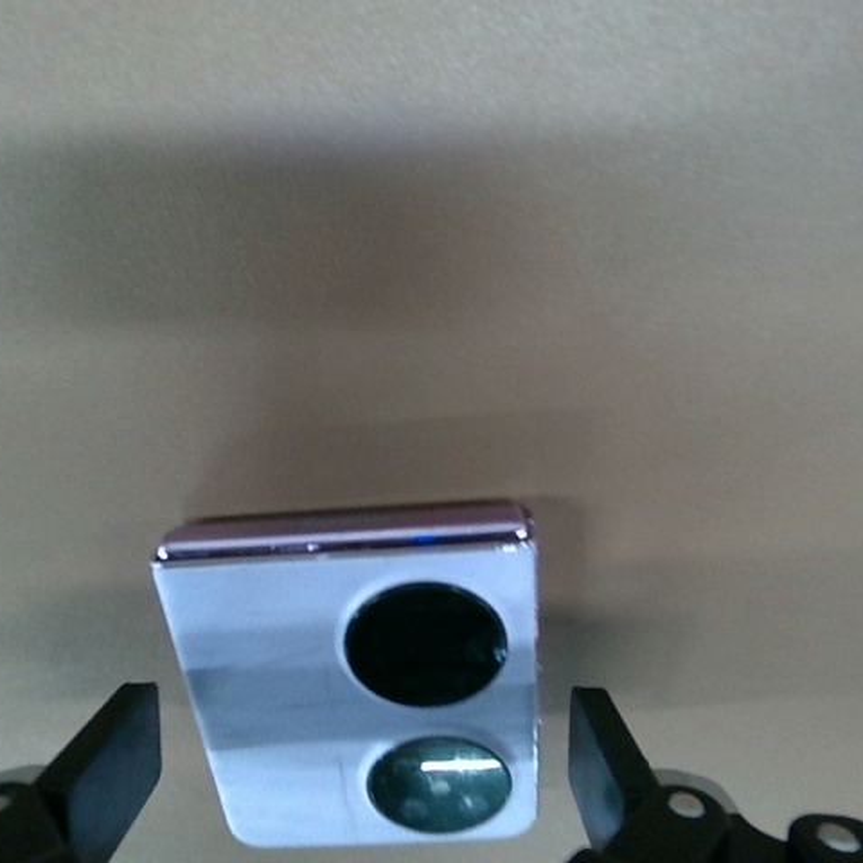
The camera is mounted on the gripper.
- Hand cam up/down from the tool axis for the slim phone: Up.
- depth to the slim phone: 135 mm.
